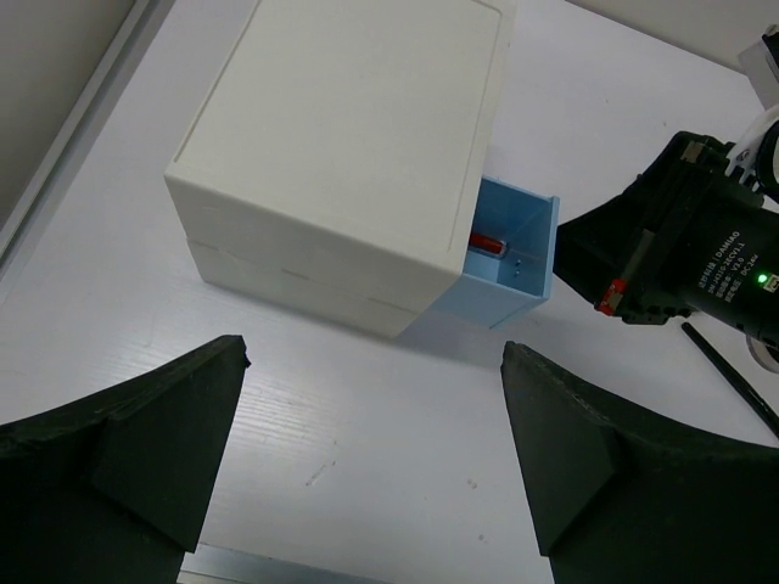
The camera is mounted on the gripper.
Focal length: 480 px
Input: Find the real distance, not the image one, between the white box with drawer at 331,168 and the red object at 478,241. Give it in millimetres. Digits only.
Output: 121
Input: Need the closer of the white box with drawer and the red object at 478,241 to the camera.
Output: white box with drawer
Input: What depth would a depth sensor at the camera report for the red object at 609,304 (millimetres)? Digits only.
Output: 251
